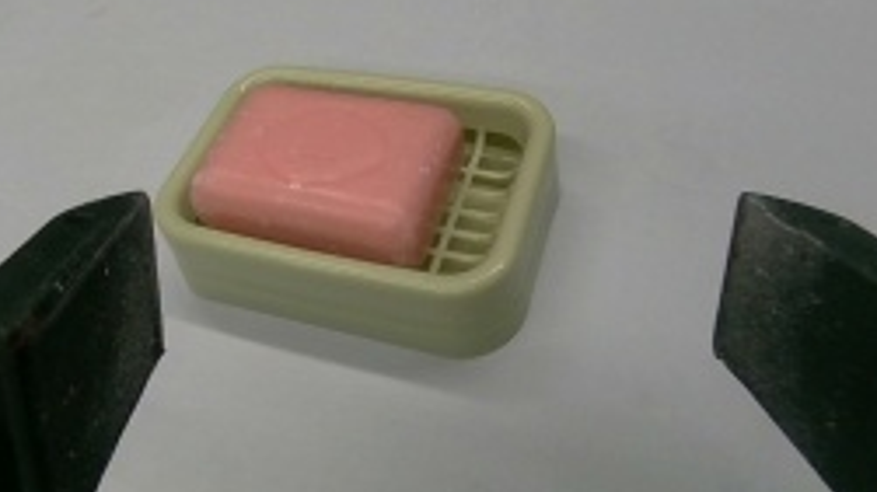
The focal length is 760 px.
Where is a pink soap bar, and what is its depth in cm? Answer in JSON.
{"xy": [323, 176], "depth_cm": 22.8}
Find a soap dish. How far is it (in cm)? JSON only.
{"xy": [441, 305], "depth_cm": 21.4}
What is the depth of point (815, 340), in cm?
8.3
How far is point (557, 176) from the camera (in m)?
0.27
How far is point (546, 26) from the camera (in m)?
0.32
